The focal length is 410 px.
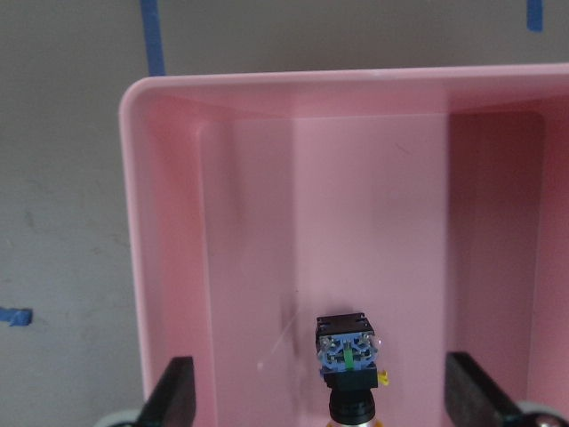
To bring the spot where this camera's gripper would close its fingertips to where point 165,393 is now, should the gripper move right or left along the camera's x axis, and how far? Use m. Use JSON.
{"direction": "left", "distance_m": 0.047}

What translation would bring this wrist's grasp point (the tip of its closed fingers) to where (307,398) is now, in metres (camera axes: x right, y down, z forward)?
(0.002, 0.067, 0.120)

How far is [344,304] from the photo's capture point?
272mm

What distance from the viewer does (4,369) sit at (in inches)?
11.02

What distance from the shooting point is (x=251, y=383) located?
27.8cm

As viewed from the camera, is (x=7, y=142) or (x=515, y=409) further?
(x=7, y=142)

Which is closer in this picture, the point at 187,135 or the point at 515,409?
the point at 515,409

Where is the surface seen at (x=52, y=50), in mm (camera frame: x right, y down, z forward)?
(-142, -100, 249)

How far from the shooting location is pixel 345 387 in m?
0.248

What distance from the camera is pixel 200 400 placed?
10.19 inches

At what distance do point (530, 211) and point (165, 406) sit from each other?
24.9 cm

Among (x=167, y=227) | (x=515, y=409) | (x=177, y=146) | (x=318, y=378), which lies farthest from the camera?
(x=318, y=378)

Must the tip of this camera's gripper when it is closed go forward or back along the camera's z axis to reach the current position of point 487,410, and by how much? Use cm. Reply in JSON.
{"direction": "back", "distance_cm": 4.7}

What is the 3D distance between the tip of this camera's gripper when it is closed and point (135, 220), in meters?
0.092

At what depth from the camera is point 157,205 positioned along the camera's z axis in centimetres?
18.8

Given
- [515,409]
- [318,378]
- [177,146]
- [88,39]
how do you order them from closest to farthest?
[515,409]
[177,146]
[88,39]
[318,378]

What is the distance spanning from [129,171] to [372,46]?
6.57 inches

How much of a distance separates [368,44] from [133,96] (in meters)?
0.153

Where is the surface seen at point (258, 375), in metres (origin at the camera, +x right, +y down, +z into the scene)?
(-0.018, 0.108, 0.277)

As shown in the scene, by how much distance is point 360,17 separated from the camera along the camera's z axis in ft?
0.813

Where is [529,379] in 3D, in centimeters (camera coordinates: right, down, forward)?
(16.7, 11.3, 28.1)

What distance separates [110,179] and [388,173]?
0.176 meters

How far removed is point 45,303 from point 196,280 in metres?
0.110

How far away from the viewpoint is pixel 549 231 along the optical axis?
263 millimetres

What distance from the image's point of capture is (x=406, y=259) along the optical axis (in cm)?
26.9

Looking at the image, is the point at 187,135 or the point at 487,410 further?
the point at 187,135

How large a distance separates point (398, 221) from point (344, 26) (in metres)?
0.124
